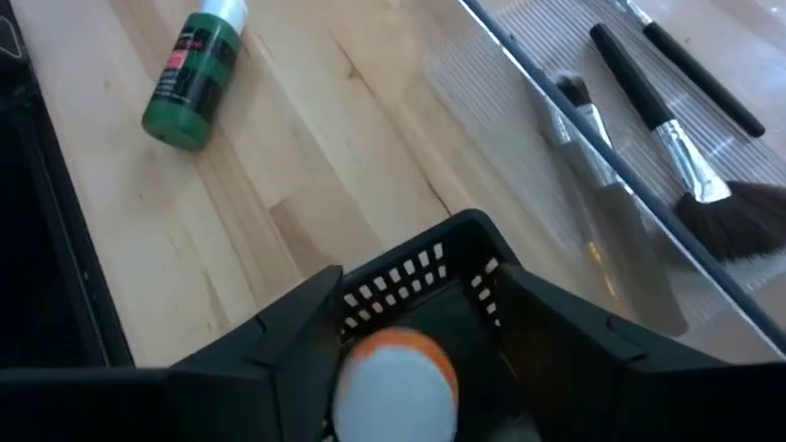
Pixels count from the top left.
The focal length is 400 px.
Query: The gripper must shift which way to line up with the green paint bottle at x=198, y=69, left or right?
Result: left
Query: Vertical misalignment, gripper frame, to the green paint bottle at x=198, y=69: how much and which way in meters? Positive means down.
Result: -0.055
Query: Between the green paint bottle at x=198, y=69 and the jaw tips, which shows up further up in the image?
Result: the green paint bottle at x=198, y=69
